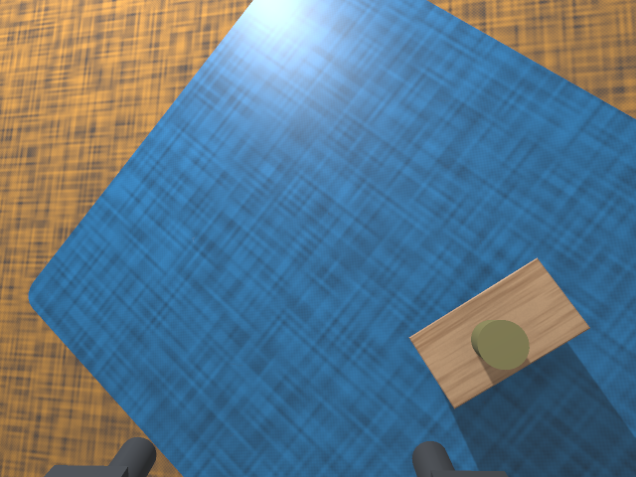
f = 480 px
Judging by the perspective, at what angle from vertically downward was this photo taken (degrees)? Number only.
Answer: 17
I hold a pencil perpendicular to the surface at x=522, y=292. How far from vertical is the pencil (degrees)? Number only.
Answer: 0
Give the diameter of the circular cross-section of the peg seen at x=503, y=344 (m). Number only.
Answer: 0.019
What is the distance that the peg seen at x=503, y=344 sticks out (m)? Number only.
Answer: 0.039
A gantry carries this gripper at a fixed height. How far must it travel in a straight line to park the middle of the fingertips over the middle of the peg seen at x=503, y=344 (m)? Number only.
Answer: 0.087
